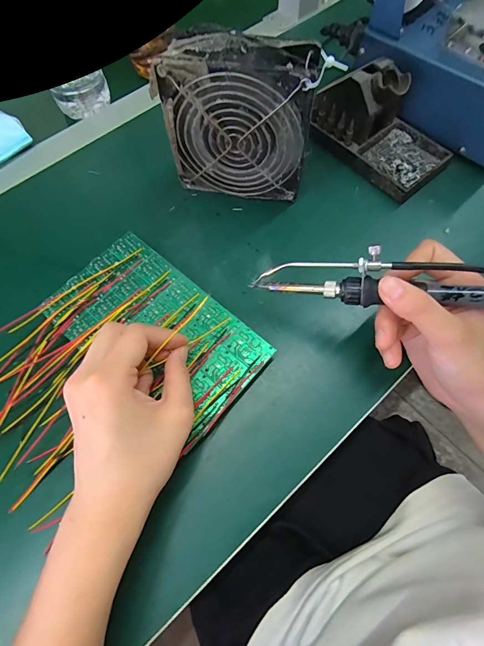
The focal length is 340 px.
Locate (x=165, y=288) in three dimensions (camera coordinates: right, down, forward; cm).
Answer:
(-6.5, -2.9, 29.0)

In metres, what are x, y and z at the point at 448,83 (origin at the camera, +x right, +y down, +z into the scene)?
(0.193, -0.223, 0.318)

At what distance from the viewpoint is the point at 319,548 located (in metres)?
0.33

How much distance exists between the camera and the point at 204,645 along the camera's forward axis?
34.6 cm

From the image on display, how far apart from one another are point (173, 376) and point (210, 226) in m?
0.17

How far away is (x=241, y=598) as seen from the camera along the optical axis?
0.33m

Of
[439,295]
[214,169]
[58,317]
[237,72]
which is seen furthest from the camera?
[214,169]

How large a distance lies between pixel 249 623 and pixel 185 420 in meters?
0.25

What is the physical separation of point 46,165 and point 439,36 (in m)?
0.43

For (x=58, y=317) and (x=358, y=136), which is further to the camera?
(x=358, y=136)

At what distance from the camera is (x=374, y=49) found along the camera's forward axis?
0.34 m

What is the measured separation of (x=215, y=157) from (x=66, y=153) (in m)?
0.20

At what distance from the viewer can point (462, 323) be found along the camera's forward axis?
0.21m

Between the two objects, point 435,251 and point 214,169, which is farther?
point 214,169

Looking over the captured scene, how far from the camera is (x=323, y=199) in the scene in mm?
339

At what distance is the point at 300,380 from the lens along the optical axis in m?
0.27

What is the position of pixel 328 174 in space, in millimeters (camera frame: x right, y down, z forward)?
(88, -152, 349)

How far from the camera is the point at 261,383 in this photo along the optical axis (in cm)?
27.1

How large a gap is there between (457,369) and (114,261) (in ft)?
0.90

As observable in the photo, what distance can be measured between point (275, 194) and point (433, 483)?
12.71 inches

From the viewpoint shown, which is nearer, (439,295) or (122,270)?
(439,295)

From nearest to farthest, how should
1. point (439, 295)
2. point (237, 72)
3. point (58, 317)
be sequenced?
point (439, 295) → point (237, 72) → point (58, 317)

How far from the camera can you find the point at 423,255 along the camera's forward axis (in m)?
0.23
